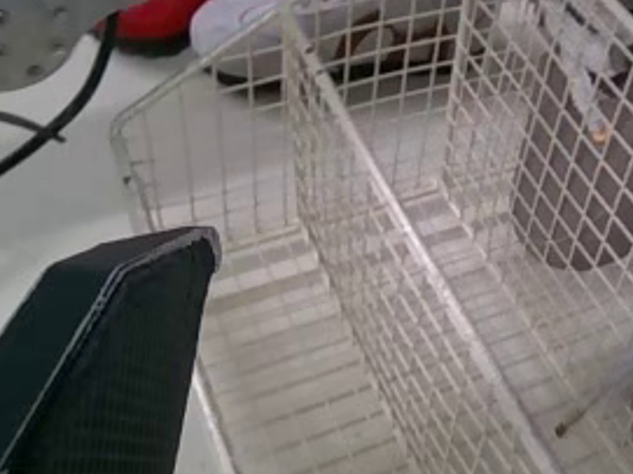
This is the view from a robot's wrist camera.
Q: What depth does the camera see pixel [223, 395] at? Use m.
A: ~0.370 m
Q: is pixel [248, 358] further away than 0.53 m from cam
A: Nope
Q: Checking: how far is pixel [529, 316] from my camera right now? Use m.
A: ~0.383 m
